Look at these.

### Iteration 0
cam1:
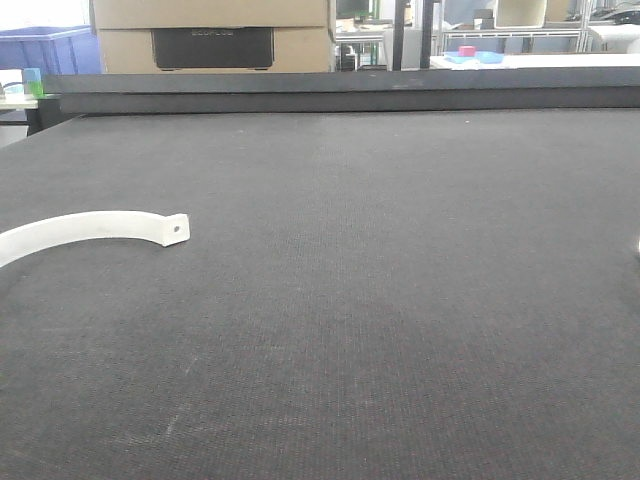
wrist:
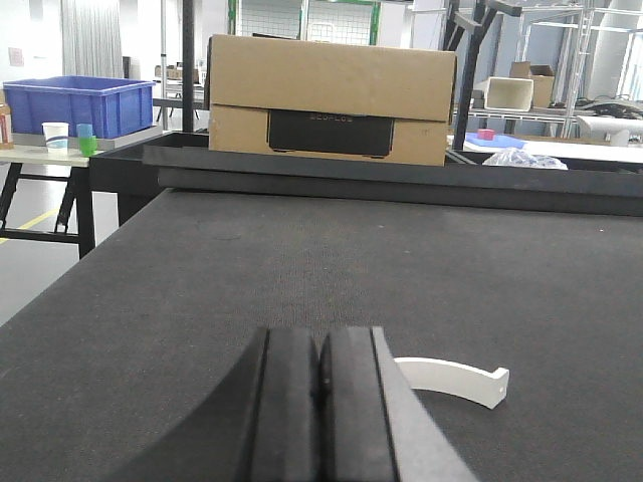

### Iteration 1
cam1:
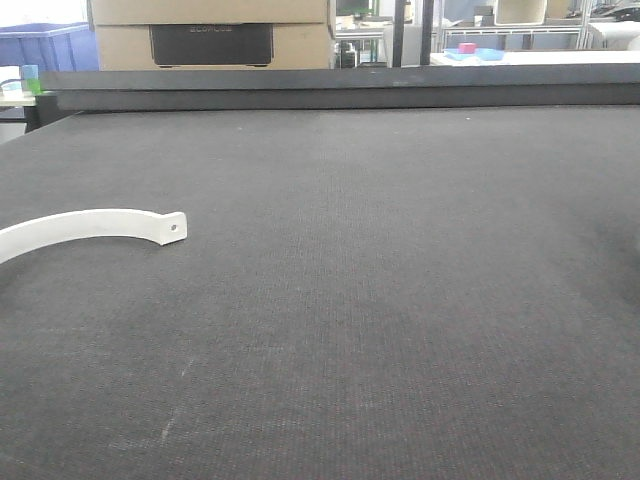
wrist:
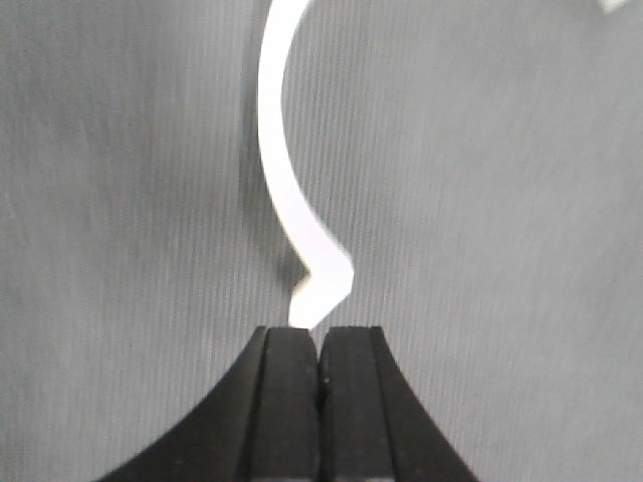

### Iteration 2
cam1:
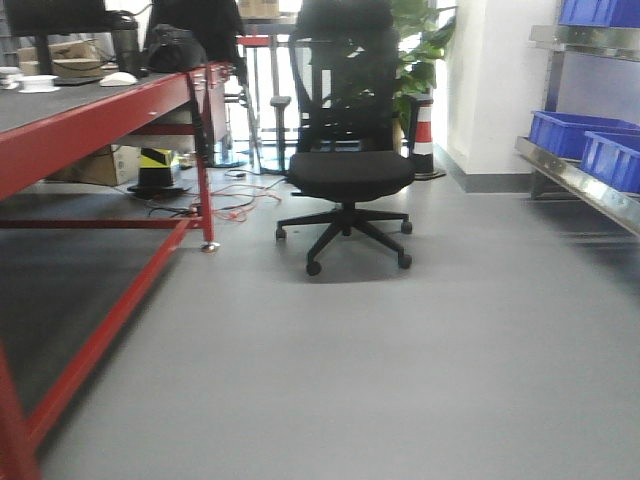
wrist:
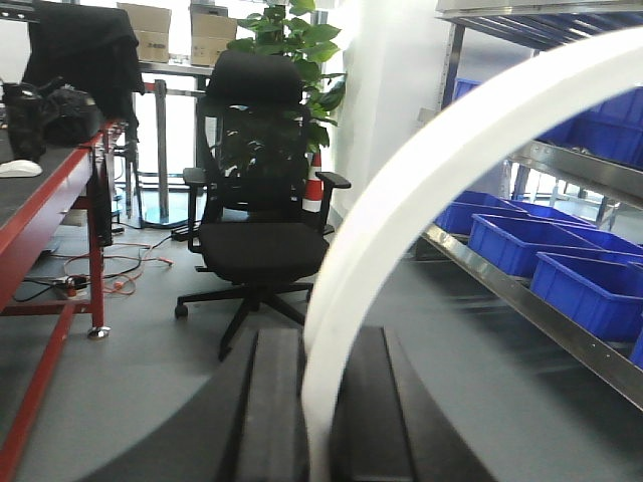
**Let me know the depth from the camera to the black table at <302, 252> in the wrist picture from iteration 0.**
667 millimeters

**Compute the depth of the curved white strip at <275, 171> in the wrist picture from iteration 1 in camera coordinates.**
179 millimeters

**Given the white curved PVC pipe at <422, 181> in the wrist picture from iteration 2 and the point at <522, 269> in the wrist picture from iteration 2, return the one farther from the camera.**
The point at <522, 269> in the wrist picture from iteration 2

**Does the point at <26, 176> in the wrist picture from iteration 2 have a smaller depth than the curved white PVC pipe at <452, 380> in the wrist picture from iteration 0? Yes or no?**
No

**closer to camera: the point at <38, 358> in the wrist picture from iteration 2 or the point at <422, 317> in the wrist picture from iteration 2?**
The point at <38, 358> in the wrist picture from iteration 2

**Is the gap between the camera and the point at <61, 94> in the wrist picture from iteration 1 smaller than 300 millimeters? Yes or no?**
Yes

